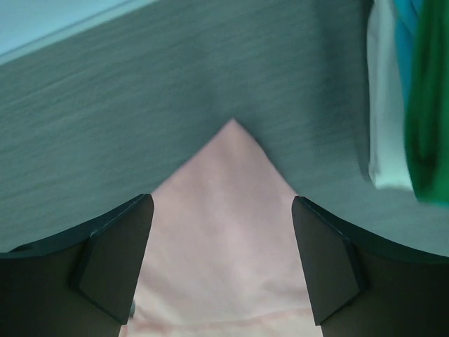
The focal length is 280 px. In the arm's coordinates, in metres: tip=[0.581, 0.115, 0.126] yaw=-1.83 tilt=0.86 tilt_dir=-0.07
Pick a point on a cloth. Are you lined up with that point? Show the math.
Cloth: pixel (222, 274)
Spot straight below the gripper: (245, 185)
Error right in the image ~ -0.022 m
Error up in the image ~ -0.082 m
Image right, in the arm's axes = (cos(yaw), sin(yaw)) = (cos(-1.83), sin(-1.83)) = (-0.256, -0.967)
Image up, in the arm's axes = (-sin(yaw), cos(yaw)) = (0.967, -0.256)
Move = error right * image right + error up * image up = -0.022 * (-0.256, -0.967) + (-0.082) * (0.967, -0.256) = (-0.074, 0.042) m
Target = tip + move = (0.581, 0.115) + (-0.074, 0.042) = (0.507, 0.157) m
Length of the move = sqrt((-0.074)**2 + 0.042**2) = 0.085 m
Lined up (within 0.02 m)? 0.085 >= 0.02, so no
